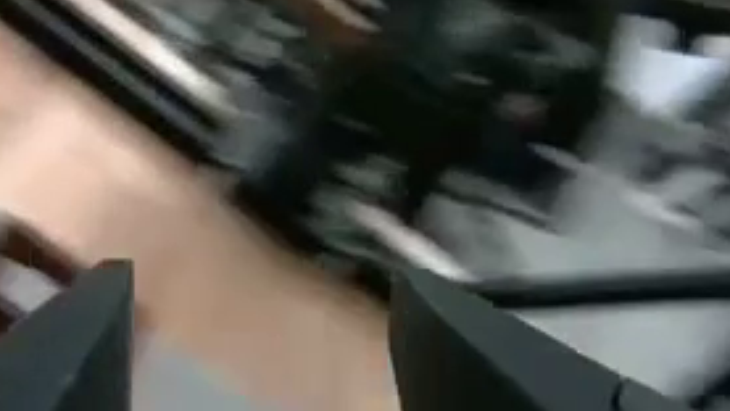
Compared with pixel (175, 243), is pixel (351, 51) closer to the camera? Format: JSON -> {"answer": false}
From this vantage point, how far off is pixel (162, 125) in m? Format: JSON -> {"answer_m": 0.607}
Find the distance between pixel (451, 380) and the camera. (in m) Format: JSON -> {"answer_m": 0.091}
